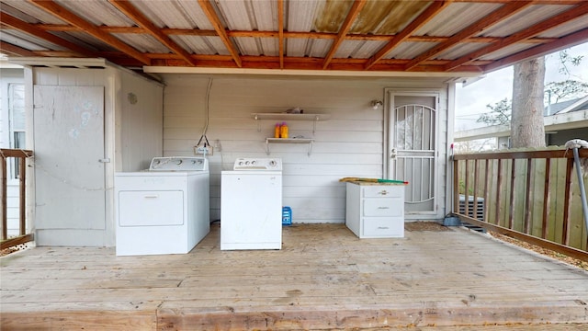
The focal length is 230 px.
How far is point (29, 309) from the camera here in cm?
156

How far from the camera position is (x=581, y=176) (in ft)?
7.11

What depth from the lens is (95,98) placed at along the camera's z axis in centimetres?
267

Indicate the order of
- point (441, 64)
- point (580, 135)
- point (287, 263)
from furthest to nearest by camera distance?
point (580, 135) > point (441, 64) > point (287, 263)

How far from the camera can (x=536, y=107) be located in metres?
4.14

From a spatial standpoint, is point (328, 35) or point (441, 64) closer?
point (328, 35)

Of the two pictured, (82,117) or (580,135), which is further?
(580,135)

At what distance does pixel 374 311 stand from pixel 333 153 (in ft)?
8.21

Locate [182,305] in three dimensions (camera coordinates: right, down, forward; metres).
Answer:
(-0.76, 0.95, 1.59)

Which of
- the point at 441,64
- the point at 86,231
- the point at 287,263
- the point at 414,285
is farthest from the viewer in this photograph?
the point at 441,64

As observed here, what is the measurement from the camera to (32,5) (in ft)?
6.39

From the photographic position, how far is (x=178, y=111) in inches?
146

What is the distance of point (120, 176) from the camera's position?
7.84 feet

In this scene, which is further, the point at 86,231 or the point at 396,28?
the point at 86,231

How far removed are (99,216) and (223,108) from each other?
2.13 meters

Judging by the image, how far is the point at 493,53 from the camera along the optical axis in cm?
286

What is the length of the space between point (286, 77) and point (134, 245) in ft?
9.75

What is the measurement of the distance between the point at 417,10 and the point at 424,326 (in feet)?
8.14

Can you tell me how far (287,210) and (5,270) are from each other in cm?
293

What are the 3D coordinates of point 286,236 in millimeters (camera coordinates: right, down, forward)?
(-103, 938, 3088)

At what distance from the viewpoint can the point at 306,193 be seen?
12.4 ft

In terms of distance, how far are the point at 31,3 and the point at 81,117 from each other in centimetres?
114

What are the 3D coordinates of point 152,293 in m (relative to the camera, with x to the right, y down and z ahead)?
(-1.05, 0.95, 1.74)
